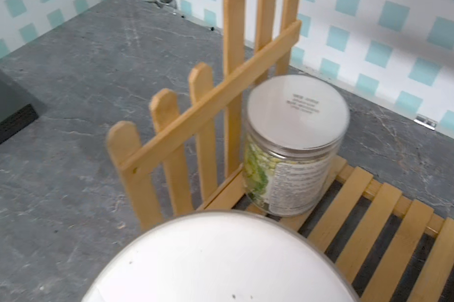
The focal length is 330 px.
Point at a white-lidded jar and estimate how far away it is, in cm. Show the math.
Location: (297, 110)
Endpoints: (245, 143), (338, 148)
Apparent size = √((338 − 245)² + (148 − 143)²) = 93 px
Real size ≈ 7.5 cm
Depth = focal length × real size ÷ apparent size = 330 × 7.5 ÷ 93 = 26.6 cm
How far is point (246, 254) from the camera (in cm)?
10.0
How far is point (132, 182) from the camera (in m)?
0.227
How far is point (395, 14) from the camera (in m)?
0.412
